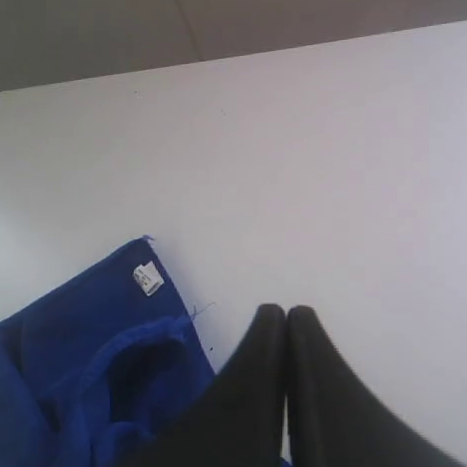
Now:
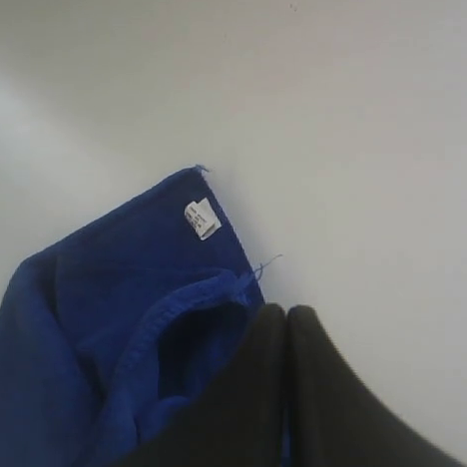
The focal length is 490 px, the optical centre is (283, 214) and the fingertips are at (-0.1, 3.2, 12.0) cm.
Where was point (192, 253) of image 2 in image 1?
[138, 308]
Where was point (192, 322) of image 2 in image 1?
[137, 358]
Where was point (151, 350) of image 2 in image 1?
[103, 377]
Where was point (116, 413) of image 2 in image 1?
[72, 431]
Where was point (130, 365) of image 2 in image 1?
[85, 386]
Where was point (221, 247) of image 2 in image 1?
[163, 302]
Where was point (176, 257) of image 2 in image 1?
[125, 312]
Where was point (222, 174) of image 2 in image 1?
[164, 244]
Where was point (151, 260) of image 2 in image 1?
[103, 316]
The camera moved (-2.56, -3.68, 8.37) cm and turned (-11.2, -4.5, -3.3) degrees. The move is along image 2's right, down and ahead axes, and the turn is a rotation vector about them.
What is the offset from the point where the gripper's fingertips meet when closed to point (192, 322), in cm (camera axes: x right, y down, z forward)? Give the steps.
In image 1: (137, 358)
Lens distortion: small
With the camera's turn undone = (137, 358) rotated by (11.2, 4.5, 3.3) degrees = (178, 250)
Parallax in y = 250 - 322 = -72 px
Pixels from centre = 250 - 214 = 36 px
Depth = (focal length · move down - pixels from centre · move ahead) / parallax = (490 · (-3.68) - 36 · 8.37) / (-72) = (-1803.2 - 301.32) / (-72) = -2104.52 / (-72) = 29.2 cm
Right of the camera = (x - centre x) · depth / focal length = (192 - 283) · 29.2 / 490 = -5.4 cm
Down from the camera = (y - centre y) · depth / focal length = (322 - 214) · 29.2 / 490 = 6.4 cm
From the fingertips = (right, down, depth) - fingertips = (-5.4, 6.4, 29.2) - (-0.1, 3.2, 12.0) = (-5.3, 3.2, 17.2) cm
Between the fingers? no
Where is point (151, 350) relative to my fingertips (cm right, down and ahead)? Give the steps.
In image 1: (103, 377)
Lens distortion: small
With the camera's turn undone = (103, 377) rotated by (11.2, 4.5, 3.3) degrees = (146, 265)
Parallax in y = 265 - 350 = -85 px
Pixels from centre = 265 - 214 = 51 px
Depth = (focal length · move down - pixels from centre · move ahead) / parallax = (490 · (-3.68) - 51 · 8.37) / (-85) = (-1803.2 - 426.87) / (-85) = -2230.07 / (-85) = 26.2 cm
Right of the camera = (x - centre x) · depth / focal length = (151 - 283) · 26.2 / 490 = -7.1 cm
Down from the camera = (y - centre y) · depth / focal length = (350 - 214) · 26.2 / 490 = 7.3 cm
From the fingertips = (right, down, depth) - fingertips = (-7.1, 7.3, 26.2) - (-0.1, 3.2, 12.0) = (-7.0, 4.1, 14.2) cm
Between the fingers? no
